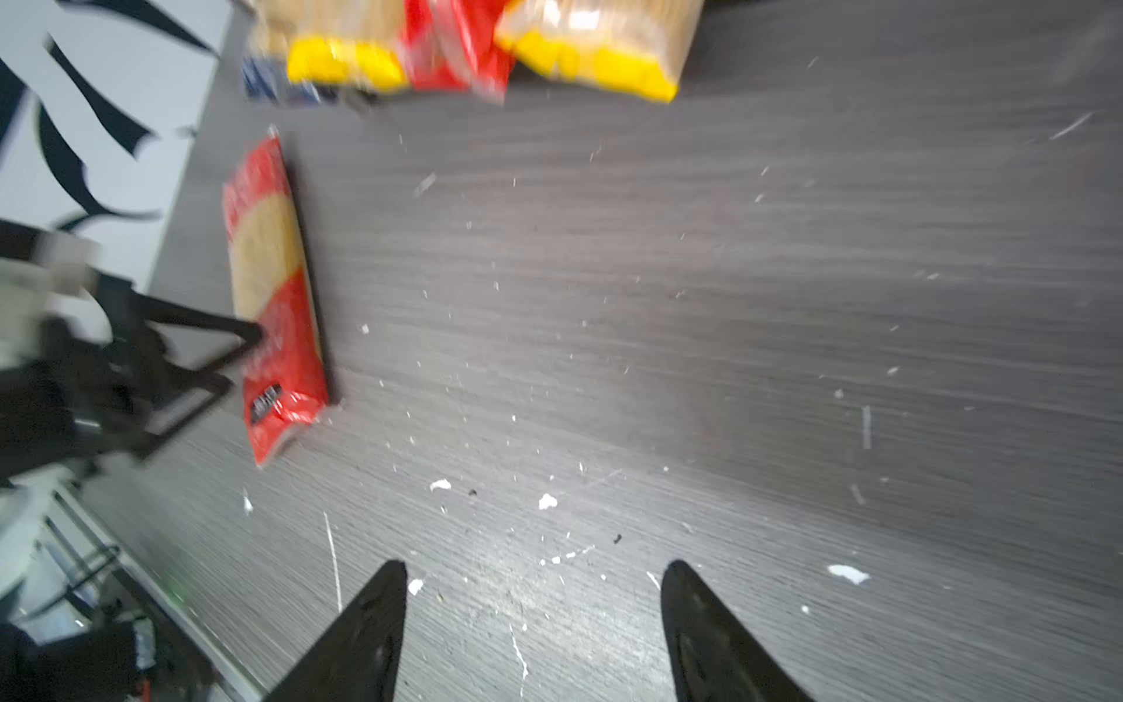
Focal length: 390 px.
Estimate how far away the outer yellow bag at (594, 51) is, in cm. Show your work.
True span ≈ 7.6 cm
Endpoints: (509, 51), (688, 51)
Span in the image = 688 - 509 = 179 px
Distance from the camera = focal length × true span / span in the image = 390 × 7.6 / 179 = 16.6 cm
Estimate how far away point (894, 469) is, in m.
0.159
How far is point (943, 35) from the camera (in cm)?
17.8
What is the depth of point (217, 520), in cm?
34.6
